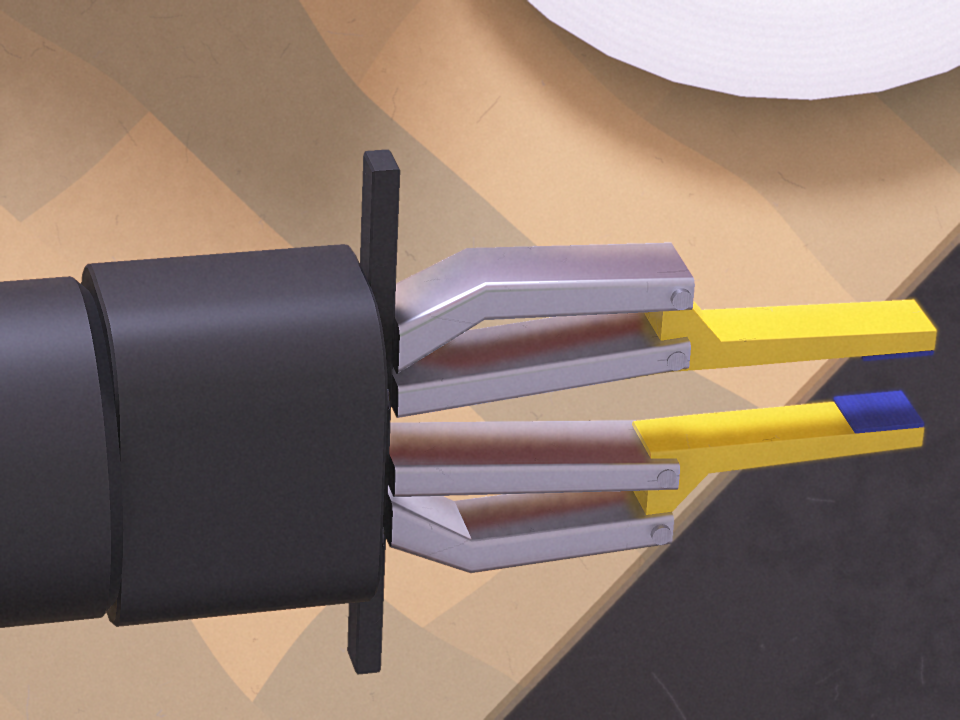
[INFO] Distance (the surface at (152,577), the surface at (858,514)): 921 millimeters
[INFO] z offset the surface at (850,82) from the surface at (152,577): 263 millimeters
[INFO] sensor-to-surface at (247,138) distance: 984 millimeters
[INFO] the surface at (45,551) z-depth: 688 millimeters
